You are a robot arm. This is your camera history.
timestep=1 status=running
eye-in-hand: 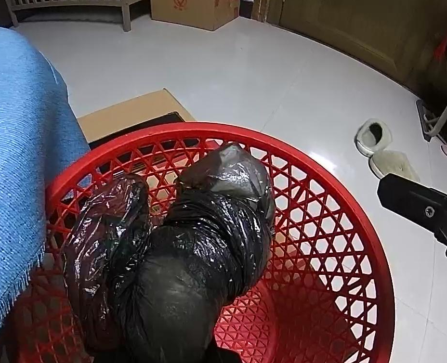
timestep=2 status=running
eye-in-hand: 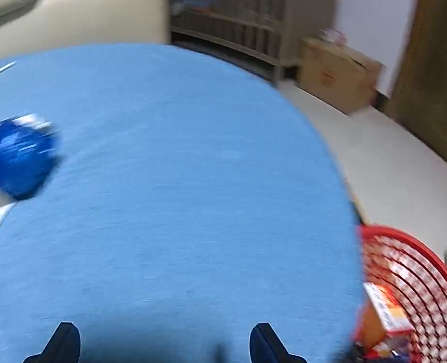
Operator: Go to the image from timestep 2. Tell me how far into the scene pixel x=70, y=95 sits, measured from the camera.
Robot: 37.4 centimetres
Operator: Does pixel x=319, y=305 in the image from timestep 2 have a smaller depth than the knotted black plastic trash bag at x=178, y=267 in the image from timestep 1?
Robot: No
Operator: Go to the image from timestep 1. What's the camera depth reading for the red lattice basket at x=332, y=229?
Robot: 22.8 centimetres
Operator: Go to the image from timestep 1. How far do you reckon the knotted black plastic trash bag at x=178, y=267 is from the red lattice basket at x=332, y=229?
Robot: 16.9 centimetres
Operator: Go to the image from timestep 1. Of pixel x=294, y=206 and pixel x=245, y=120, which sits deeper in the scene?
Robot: Pixel x=245, y=120
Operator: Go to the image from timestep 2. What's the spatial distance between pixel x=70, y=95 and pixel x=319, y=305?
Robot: 39.8 centimetres
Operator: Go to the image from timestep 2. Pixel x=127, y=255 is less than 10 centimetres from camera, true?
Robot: No
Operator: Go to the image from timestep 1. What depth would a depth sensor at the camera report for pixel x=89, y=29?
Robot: 163.8 centimetres
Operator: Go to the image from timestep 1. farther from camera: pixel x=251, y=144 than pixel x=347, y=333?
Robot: Yes
